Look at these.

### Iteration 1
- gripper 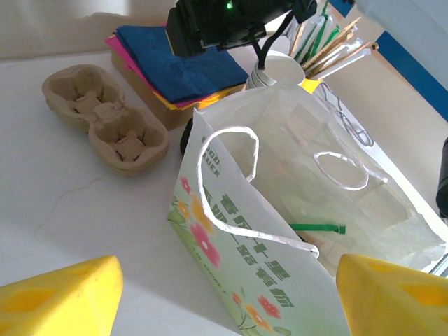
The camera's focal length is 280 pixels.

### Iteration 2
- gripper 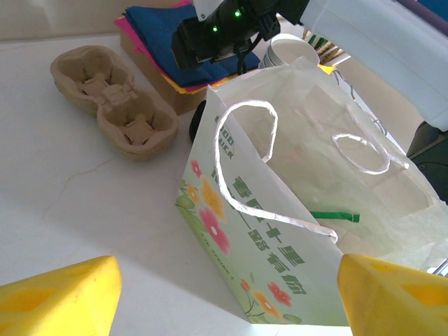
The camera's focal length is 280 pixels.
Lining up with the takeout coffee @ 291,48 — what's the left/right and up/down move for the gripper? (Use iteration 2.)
10.6 centimetres to the right and 5.3 centimetres up

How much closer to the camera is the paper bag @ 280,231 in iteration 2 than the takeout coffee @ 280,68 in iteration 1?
25.5 centimetres

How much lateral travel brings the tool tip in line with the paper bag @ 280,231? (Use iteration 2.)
4.1 centimetres to the right

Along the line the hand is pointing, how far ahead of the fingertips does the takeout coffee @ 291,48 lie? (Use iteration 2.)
42.5 centimetres

